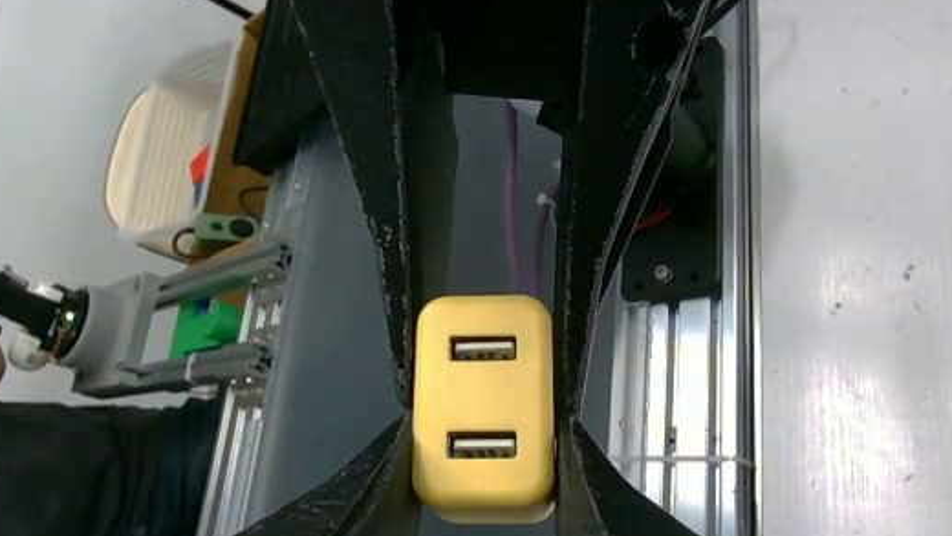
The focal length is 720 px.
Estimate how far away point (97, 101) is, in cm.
198.6
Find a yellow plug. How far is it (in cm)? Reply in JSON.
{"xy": [486, 407], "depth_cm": 13.0}
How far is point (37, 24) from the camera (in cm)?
194.4
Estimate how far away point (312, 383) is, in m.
0.714
